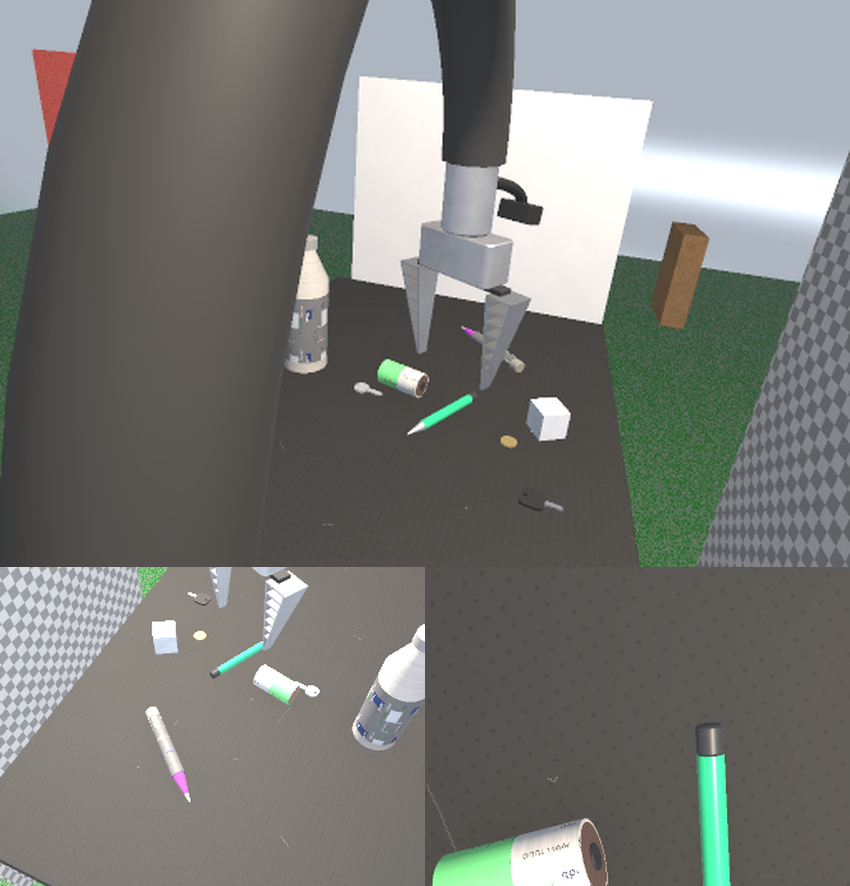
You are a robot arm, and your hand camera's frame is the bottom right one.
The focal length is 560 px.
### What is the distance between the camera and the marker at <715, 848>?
about 23.4 centimetres

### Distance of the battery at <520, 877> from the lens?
about 22.5 centimetres

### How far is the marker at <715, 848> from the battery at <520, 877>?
about 7.8 centimetres

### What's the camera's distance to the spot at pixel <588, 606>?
about 23.7 centimetres

